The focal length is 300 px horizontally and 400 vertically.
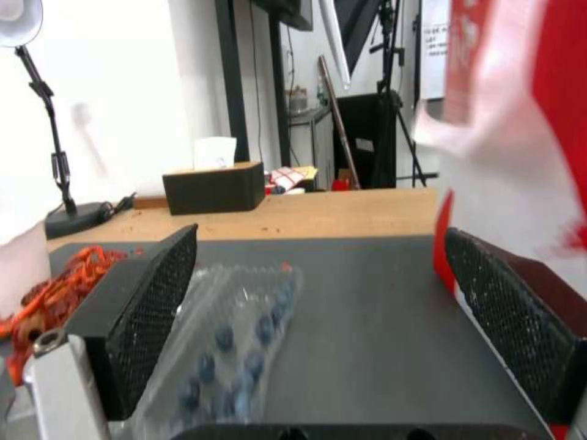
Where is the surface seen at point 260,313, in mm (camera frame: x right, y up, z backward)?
(-43, -86, -363)

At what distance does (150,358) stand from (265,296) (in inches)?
12.28

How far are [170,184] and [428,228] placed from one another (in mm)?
572

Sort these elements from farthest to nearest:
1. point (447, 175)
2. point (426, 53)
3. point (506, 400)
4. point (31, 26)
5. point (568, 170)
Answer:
point (426, 53), point (31, 26), point (447, 175), point (506, 400), point (568, 170)

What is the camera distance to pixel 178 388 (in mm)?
281

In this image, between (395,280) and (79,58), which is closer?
(395,280)

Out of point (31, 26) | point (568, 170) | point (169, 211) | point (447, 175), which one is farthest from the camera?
point (169, 211)

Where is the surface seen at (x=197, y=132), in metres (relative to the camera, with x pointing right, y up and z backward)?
(-0.282, 0.188, -0.856)

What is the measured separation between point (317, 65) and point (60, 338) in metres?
2.696

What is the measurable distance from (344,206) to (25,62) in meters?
0.733

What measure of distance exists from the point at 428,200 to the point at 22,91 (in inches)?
44.43

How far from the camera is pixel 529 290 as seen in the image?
0.080m

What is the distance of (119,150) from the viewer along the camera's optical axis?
85.7 centimetres

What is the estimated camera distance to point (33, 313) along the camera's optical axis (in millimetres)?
376

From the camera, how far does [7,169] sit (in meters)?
0.943

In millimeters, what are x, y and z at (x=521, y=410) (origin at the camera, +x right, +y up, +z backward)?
(175, -111, -229)

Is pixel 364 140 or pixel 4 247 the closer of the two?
pixel 4 247

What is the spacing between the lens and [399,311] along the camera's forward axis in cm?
34.1

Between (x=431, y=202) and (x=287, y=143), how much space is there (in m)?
0.910

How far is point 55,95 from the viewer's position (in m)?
0.847

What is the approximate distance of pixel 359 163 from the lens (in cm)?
263.1

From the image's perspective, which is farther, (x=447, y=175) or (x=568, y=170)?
(x=447, y=175)

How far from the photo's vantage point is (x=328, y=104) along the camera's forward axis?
245.6 centimetres
